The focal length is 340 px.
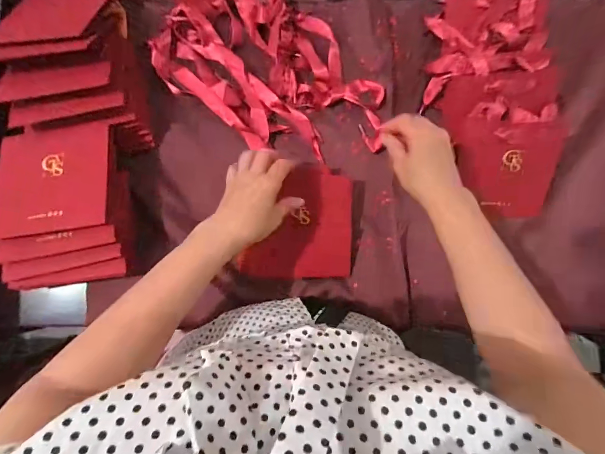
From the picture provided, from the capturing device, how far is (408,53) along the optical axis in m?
0.53

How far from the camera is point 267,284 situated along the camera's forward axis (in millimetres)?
469

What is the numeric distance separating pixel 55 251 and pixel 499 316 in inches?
19.97

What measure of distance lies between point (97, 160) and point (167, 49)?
7.54 inches

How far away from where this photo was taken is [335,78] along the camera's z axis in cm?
51.8

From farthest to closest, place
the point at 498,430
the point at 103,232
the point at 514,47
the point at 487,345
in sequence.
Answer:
the point at 514,47, the point at 103,232, the point at 487,345, the point at 498,430

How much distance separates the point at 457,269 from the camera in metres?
0.36

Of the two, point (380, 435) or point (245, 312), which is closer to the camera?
point (380, 435)

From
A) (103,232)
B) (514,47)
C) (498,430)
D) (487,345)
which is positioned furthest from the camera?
(514,47)

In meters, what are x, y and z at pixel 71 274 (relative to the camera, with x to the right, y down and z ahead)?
(-0.289, 0.060, 0.425)

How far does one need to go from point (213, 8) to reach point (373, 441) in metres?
0.60

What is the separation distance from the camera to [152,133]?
48.5cm

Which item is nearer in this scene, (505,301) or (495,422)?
(495,422)

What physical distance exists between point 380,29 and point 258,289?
1.439 feet

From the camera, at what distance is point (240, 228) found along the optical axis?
368 millimetres

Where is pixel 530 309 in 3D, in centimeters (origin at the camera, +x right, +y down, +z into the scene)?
(21.6, 7.8, 32.1)

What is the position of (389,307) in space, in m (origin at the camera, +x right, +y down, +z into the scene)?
(0.119, 0.110, 0.465)

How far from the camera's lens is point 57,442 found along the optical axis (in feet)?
0.54

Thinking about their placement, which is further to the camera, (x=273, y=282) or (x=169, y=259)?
(x=273, y=282)

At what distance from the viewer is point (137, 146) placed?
0.47m

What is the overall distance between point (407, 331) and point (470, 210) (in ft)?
0.63

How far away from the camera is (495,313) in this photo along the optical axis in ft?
1.10

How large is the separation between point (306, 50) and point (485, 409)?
0.48m
